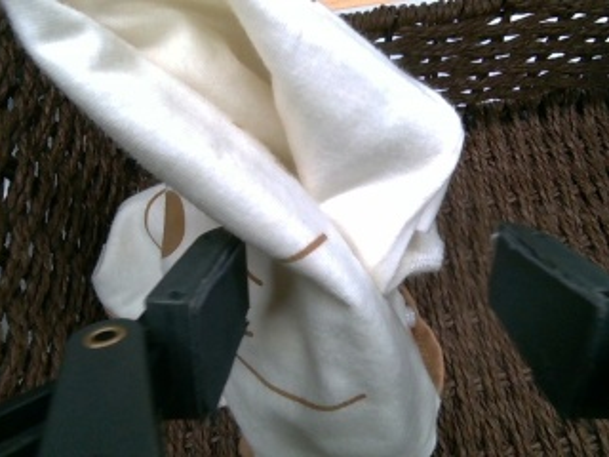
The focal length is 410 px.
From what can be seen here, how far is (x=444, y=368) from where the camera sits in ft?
0.49

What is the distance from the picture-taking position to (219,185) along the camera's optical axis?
6.6cm

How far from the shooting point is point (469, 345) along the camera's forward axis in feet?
0.55

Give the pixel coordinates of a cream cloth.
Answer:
(303, 191)

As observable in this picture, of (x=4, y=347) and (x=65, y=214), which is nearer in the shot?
(x=4, y=347)

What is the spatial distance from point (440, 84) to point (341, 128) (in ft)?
0.44

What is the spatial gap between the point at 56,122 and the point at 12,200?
0.130ft

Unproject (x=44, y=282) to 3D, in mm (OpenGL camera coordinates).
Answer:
(-80, -17, -131)

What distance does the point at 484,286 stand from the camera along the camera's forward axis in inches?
6.91

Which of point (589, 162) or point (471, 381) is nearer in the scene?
point (471, 381)

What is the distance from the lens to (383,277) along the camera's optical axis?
8.4cm

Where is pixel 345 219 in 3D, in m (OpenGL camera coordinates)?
(0.009, 0.002, -0.085)

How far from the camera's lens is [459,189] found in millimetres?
195

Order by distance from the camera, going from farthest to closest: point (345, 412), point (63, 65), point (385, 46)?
point (385, 46) > point (345, 412) > point (63, 65)

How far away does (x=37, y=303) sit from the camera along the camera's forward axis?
0.412ft

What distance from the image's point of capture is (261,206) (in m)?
0.07

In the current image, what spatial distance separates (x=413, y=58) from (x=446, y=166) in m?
0.11

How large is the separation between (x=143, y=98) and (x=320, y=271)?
0.04 metres
